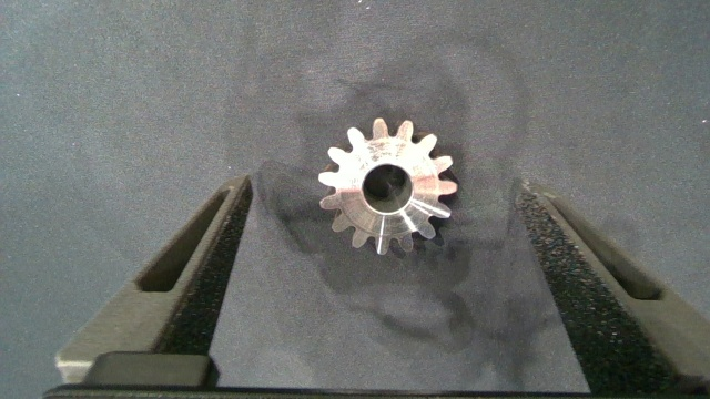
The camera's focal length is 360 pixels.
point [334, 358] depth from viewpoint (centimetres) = 15.4
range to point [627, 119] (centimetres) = 12.8
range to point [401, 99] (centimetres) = 12.9
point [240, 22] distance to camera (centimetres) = 12.4
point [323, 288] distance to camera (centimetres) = 14.7
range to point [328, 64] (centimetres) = 12.6
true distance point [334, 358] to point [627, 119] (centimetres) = 14.7
